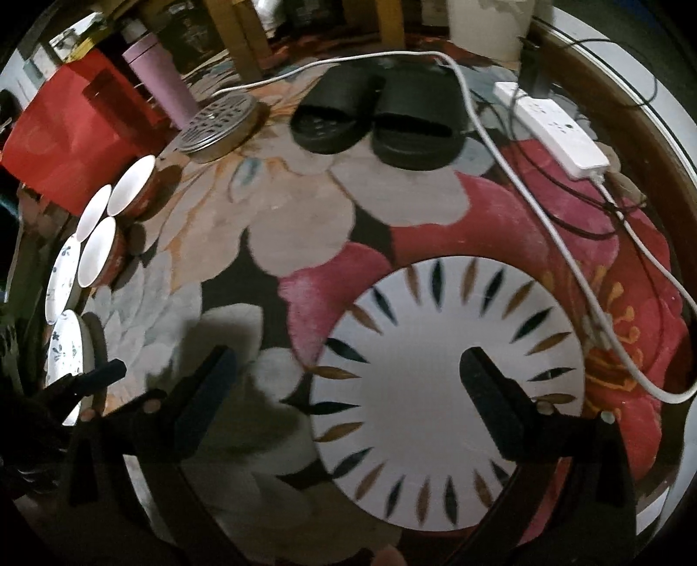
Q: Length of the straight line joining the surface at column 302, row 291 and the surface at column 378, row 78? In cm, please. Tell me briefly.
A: About 26.4 cm apart.
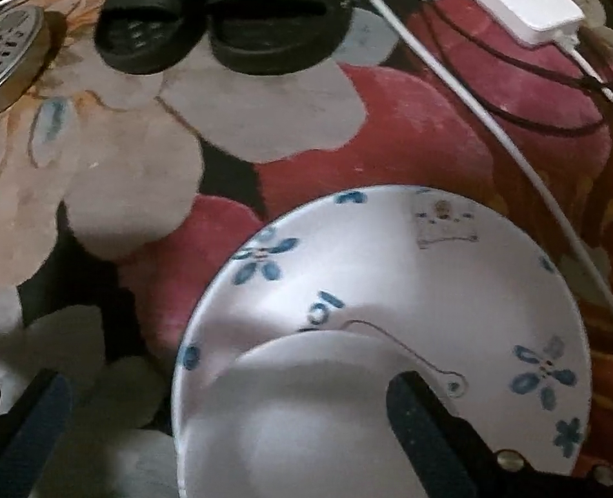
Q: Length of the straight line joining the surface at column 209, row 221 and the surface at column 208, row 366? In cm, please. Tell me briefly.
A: About 9.8 cm apart.
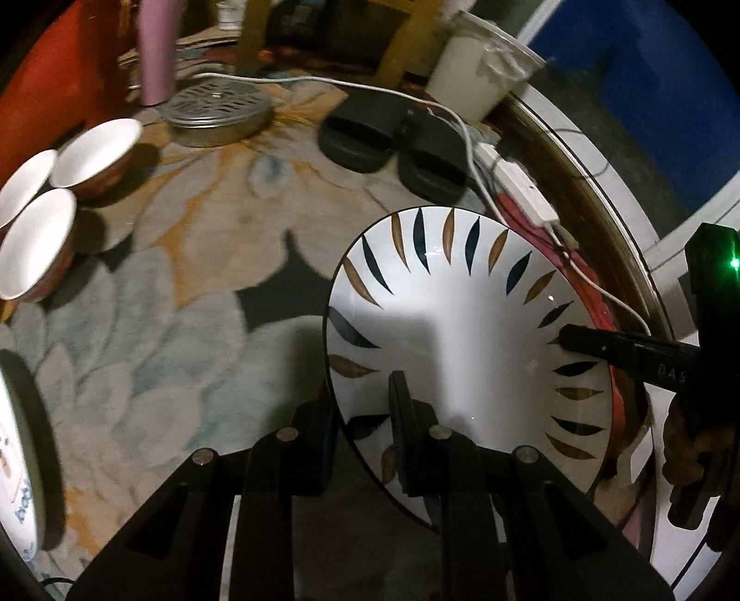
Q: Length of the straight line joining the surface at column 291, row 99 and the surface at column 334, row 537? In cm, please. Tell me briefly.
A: About 52.3 cm apart.
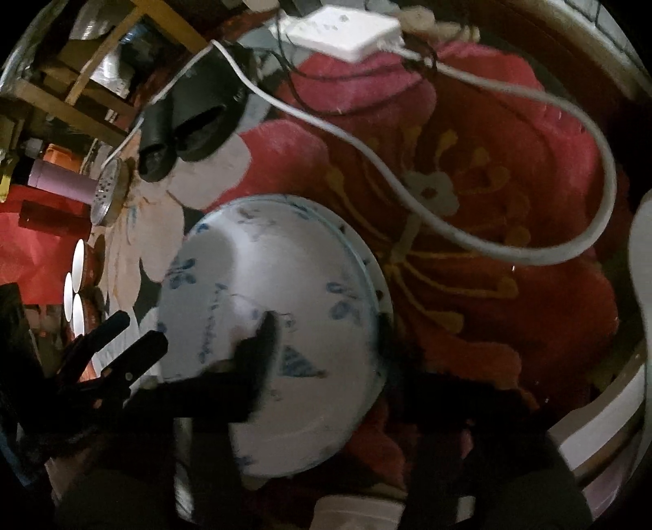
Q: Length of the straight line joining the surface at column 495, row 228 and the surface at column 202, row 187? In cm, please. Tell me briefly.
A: About 30.0 cm apart.
